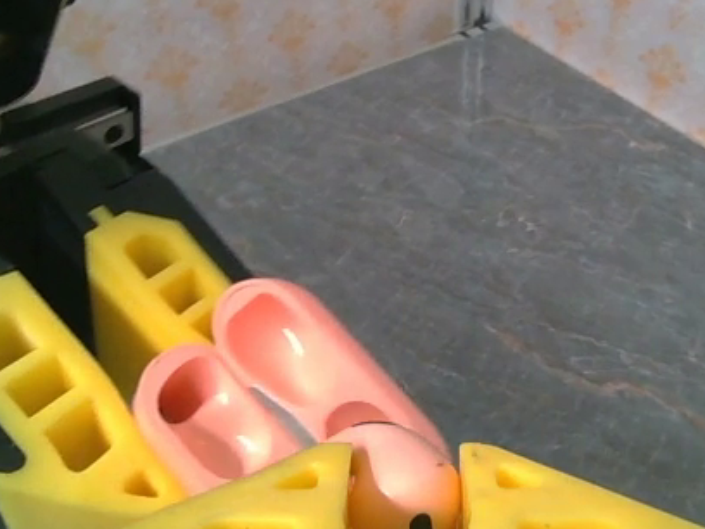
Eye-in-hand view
- range the spot at pixel <567, 405> to the pink earbud @ <406, 507> (centimetres): 39.7
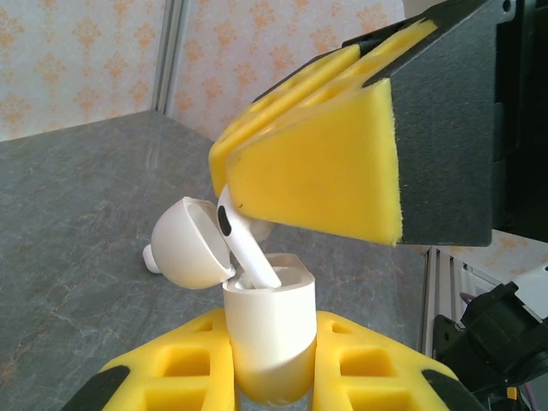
- range the white earbud @ <248, 253> to the spot at pixel <115, 194> (centimetres): 50.6
